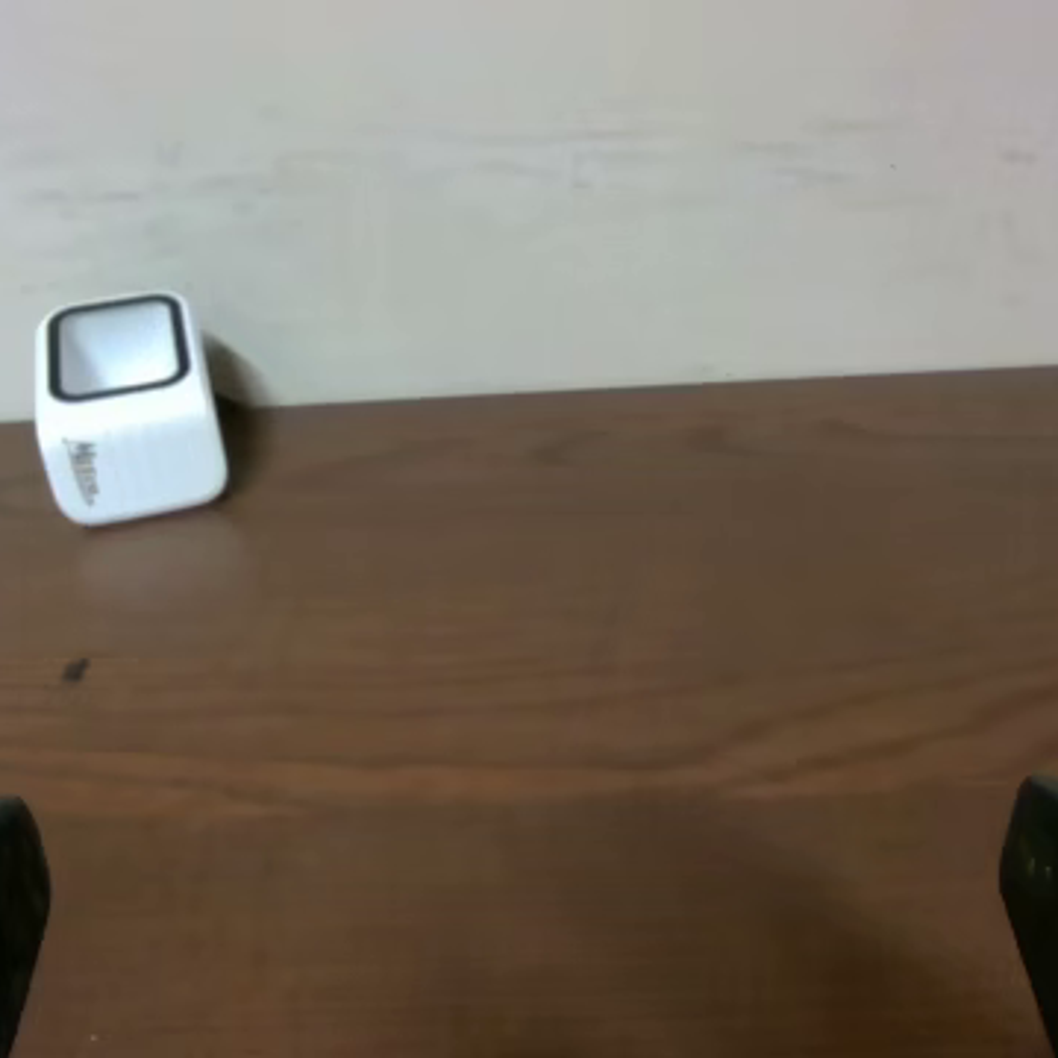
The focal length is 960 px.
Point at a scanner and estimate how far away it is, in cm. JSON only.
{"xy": [127, 404], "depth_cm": 47.4}
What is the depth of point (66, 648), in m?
0.41
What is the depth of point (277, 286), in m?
0.58
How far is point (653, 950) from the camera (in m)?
0.27
